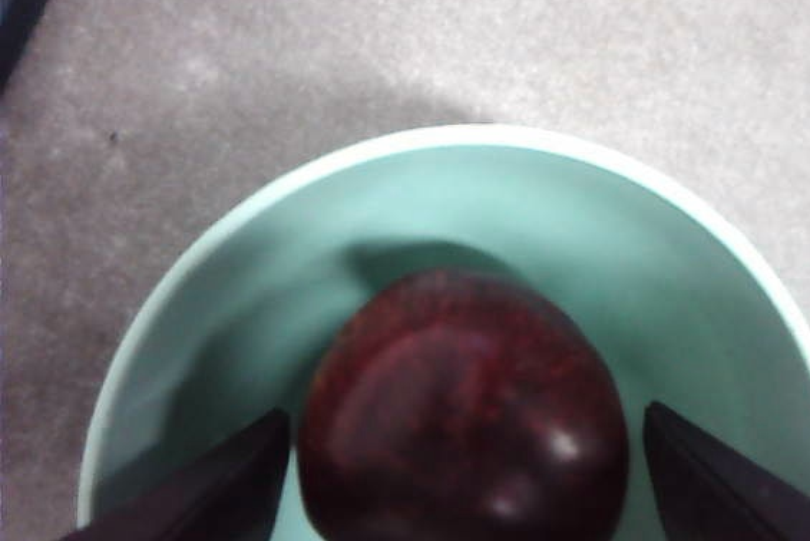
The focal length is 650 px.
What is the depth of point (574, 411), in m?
0.10
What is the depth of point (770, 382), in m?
0.12
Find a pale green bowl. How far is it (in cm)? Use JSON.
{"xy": [473, 139], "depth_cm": 10.5}
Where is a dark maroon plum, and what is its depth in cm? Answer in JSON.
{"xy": [459, 445], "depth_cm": 9.7}
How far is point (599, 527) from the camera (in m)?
0.10
